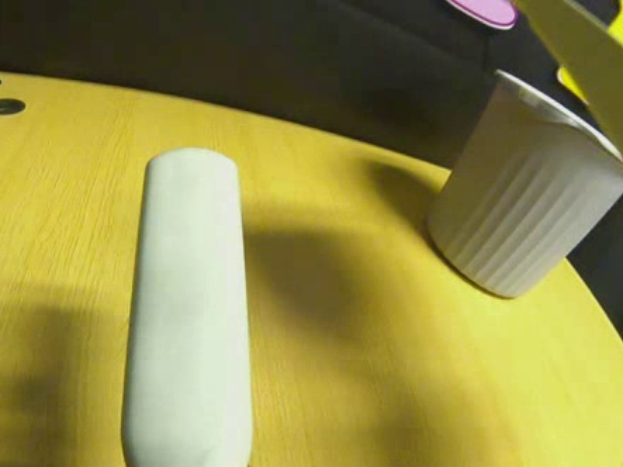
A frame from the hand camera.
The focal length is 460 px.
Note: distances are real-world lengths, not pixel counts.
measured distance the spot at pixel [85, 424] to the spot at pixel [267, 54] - 58cm
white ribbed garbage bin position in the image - [519, 203]
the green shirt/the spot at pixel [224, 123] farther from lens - Can't see any green shirt
